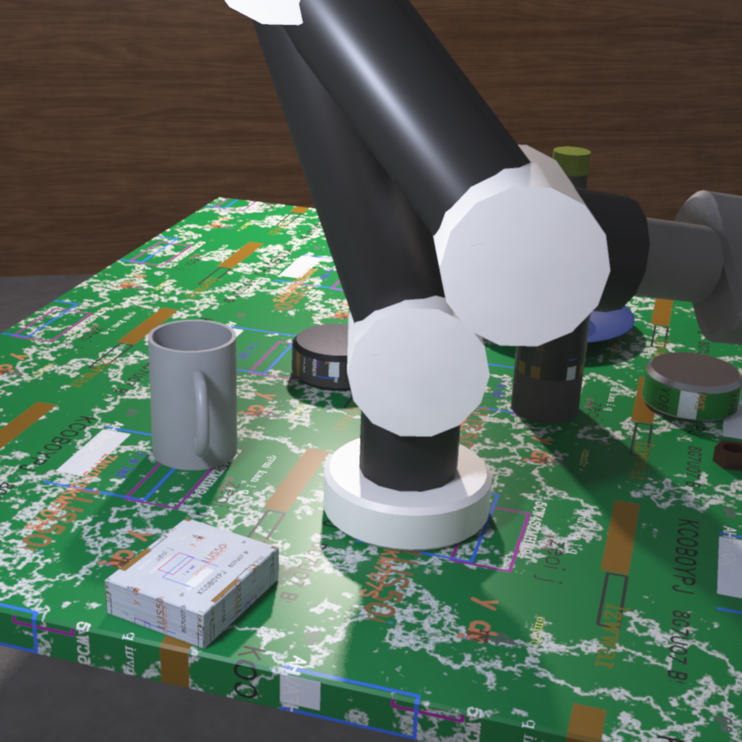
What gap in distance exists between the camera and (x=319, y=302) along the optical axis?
126.9 centimetres

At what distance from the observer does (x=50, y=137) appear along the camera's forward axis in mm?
3440

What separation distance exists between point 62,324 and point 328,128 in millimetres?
549

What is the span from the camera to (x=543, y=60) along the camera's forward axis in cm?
365.4

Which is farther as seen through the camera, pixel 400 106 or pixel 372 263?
pixel 372 263

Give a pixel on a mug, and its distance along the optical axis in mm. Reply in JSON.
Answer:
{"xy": [193, 394], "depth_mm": 890}

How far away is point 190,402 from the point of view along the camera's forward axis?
893 mm

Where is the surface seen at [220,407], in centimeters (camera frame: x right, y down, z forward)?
(-11.6, 2.8, 90.6)

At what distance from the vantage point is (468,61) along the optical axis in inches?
141.97

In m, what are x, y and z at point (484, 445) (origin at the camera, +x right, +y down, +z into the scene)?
(0.094, 0.062, 0.973)

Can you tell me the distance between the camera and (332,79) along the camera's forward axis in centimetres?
68.7

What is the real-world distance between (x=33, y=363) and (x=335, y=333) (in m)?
0.282

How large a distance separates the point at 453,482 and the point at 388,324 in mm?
145

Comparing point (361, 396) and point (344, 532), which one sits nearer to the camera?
point (361, 396)

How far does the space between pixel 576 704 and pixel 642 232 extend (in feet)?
0.906

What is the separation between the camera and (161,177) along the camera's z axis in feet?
11.662

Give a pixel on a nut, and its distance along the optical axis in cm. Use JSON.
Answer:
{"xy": [729, 455], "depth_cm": 94.5}

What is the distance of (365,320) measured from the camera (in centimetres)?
78.2

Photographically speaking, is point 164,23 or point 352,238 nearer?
point 352,238
